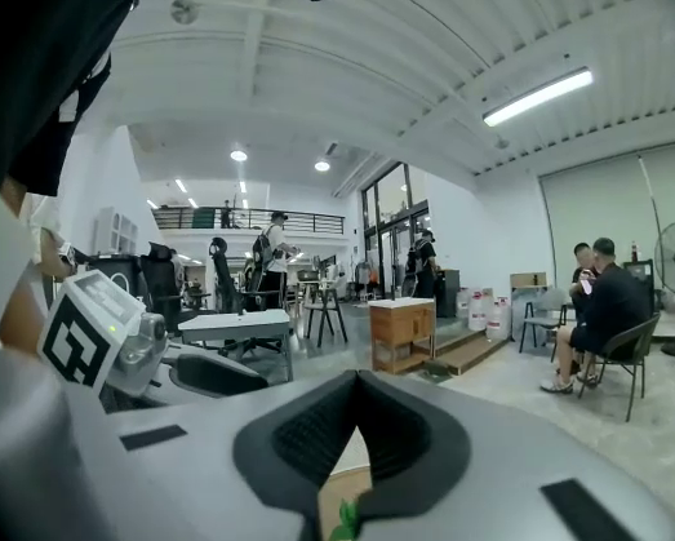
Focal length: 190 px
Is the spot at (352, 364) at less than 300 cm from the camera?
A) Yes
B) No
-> A) Yes
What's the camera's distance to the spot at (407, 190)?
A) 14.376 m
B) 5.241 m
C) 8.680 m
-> B) 5.241 m
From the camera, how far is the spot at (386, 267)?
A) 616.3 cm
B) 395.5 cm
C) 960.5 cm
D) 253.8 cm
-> A) 616.3 cm
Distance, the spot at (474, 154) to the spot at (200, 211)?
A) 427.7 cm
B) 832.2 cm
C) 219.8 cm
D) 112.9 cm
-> B) 832.2 cm
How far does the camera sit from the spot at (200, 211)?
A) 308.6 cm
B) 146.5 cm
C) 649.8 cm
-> C) 649.8 cm
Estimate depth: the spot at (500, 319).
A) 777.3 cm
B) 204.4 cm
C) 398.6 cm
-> B) 204.4 cm
